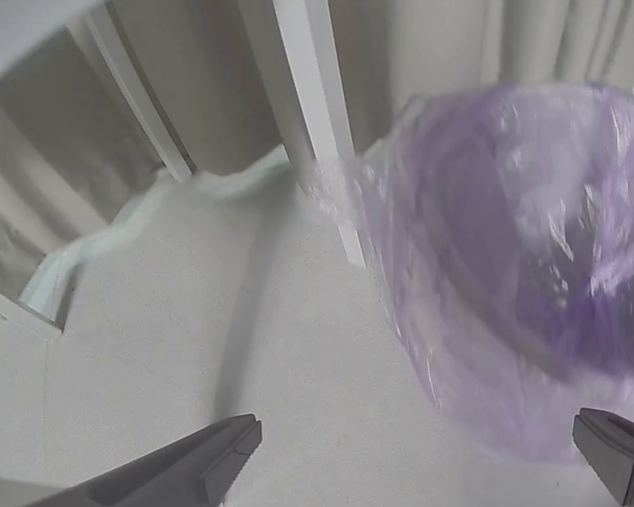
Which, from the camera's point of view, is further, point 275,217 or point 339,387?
point 275,217

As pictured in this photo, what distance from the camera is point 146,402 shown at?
0.40 metres

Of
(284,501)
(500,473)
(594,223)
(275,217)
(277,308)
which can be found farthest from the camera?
(275,217)

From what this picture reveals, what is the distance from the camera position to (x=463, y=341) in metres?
0.14

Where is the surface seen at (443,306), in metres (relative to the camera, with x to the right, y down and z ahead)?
(0.057, 0.025, 0.147)

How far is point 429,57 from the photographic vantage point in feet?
1.20

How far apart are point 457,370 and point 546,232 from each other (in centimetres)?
15.7

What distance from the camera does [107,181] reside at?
0.52m

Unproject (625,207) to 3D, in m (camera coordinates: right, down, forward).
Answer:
(0.225, -0.035, 0.186)

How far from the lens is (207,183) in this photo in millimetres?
588

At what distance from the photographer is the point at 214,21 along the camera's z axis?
36.9cm

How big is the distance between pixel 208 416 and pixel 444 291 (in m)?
0.34

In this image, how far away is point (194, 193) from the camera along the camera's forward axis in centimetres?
58.3

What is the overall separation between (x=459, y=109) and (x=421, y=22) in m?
0.23

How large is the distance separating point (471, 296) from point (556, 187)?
0.16 meters

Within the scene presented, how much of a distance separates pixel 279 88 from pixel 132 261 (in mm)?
361

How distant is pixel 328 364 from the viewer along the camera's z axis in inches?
14.70

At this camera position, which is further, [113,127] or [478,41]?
[113,127]

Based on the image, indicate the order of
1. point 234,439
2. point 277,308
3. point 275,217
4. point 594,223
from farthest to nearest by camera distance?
point 275,217 → point 277,308 → point 594,223 → point 234,439

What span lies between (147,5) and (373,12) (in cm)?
26.5

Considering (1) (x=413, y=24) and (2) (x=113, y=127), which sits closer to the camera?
(1) (x=413, y=24)

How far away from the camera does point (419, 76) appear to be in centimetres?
39.5

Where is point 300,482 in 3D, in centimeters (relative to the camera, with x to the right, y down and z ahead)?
(-2.7, 23.1, 31.5)
